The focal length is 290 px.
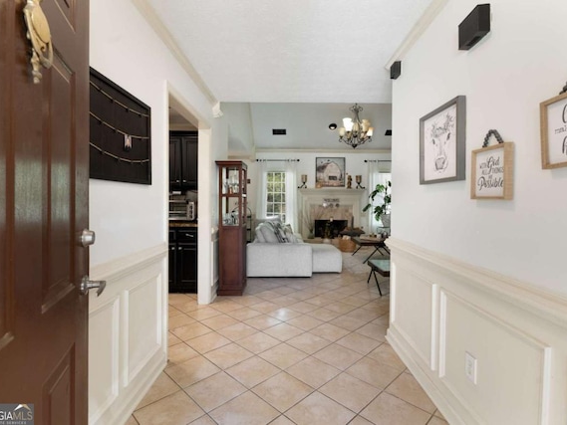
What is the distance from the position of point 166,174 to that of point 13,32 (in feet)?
5.54

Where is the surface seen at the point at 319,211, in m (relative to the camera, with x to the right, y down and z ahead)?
(1.03, -0.03, 8.30)

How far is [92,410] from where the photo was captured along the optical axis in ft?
4.63

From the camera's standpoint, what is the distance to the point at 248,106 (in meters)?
7.02

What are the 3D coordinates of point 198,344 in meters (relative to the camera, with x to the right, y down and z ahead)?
(-0.73, 1.15, 2.55)

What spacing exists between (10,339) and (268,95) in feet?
10.2

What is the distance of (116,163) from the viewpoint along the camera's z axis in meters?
1.57

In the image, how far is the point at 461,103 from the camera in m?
1.55

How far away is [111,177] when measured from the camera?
151 cm

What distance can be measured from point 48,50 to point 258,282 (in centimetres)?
417

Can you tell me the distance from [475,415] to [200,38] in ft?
9.42

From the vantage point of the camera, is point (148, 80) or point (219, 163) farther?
point (219, 163)

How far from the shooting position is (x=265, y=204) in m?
8.25

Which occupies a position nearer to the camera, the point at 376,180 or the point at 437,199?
the point at 437,199

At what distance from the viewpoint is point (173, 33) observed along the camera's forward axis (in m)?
2.10

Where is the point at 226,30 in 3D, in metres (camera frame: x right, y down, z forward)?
(-0.40, -1.29, 2.07)

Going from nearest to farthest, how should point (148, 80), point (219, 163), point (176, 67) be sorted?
1. point (148, 80)
2. point (176, 67)
3. point (219, 163)

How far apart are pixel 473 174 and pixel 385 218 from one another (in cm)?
577

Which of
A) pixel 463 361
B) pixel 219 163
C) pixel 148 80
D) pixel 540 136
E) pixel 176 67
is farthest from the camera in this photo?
pixel 219 163

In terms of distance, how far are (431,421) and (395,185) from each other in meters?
1.73

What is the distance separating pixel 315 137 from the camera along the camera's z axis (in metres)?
7.96

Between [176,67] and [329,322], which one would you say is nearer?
[176,67]

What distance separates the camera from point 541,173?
1.08 metres
